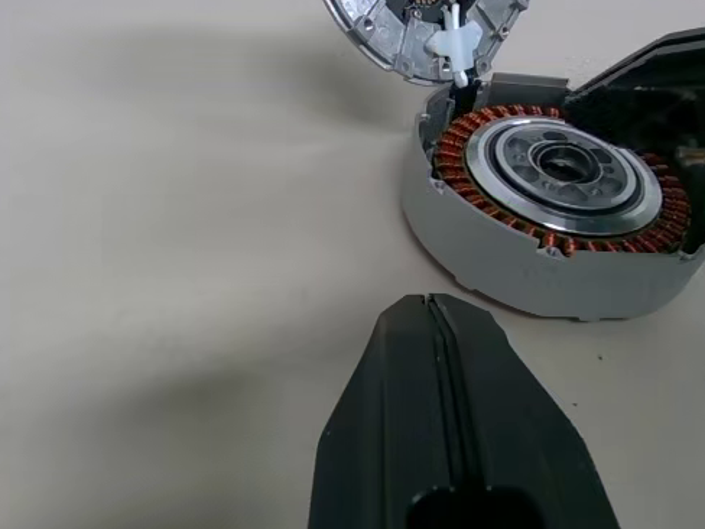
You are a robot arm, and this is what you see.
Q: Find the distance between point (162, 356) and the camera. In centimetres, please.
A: Approximately 13.6 cm.
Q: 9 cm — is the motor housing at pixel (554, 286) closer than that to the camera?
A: No
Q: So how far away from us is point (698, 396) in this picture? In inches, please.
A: It's 5.6 in away.
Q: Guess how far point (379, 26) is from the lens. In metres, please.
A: It's roughly 0.168 m from the lens.
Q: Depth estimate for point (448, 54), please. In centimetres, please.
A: It's about 18.2 cm away.
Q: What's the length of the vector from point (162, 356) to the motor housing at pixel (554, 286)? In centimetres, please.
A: My estimate is 9.7 cm.
